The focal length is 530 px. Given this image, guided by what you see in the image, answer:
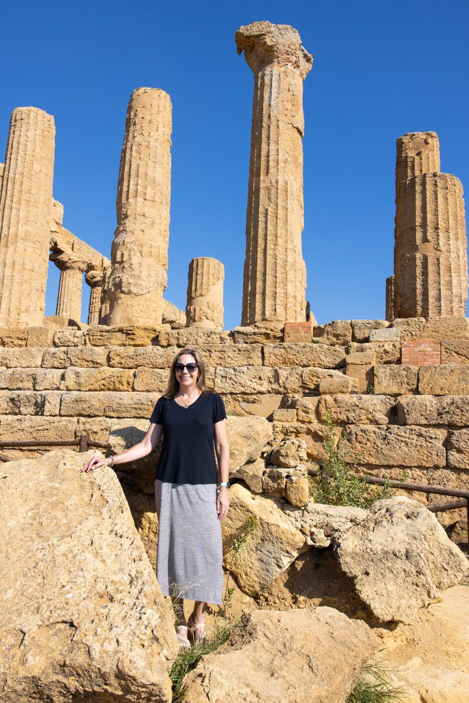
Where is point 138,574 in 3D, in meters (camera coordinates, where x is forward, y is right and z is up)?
(2.65, -0.49, -1.12)

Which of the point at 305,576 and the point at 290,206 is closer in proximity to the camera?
the point at 305,576

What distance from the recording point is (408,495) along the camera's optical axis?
19.4 ft

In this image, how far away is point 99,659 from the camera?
2191 millimetres

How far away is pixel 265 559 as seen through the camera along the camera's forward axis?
155 inches

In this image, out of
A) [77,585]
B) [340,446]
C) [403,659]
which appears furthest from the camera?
[340,446]

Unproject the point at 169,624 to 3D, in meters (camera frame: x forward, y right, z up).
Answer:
(2.42, -0.30, -1.26)

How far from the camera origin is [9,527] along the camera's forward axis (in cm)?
299

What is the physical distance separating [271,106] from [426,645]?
8965mm

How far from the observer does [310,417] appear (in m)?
6.52

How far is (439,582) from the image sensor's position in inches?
143

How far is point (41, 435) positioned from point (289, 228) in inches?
210

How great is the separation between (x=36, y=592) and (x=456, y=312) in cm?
806

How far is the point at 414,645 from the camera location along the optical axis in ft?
11.4

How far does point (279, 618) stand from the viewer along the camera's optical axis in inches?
119

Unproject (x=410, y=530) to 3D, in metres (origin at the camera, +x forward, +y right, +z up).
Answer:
(3.73, 1.25, -1.27)

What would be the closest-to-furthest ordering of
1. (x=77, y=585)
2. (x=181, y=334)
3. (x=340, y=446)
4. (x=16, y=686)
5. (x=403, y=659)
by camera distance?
(x=16, y=686) < (x=77, y=585) < (x=403, y=659) < (x=340, y=446) < (x=181, y=334)

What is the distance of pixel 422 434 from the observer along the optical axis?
6074 millimetres

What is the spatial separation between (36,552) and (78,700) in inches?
30.8

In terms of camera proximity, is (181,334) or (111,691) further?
(181,334)

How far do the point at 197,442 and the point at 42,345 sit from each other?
663 centimetres

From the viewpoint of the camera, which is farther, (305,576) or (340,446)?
(340,446)

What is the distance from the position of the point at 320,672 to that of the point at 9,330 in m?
8.62
